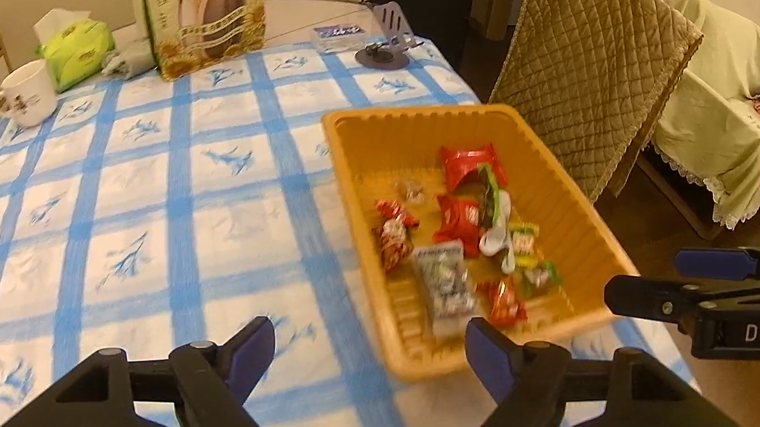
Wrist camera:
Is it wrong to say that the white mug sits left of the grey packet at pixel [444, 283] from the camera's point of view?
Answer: no
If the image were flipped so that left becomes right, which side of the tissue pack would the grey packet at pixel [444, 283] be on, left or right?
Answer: left
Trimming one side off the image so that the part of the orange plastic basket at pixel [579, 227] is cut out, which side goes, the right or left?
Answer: right
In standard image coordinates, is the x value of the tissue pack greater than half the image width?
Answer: no
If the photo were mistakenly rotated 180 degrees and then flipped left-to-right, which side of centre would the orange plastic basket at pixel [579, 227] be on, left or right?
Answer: right
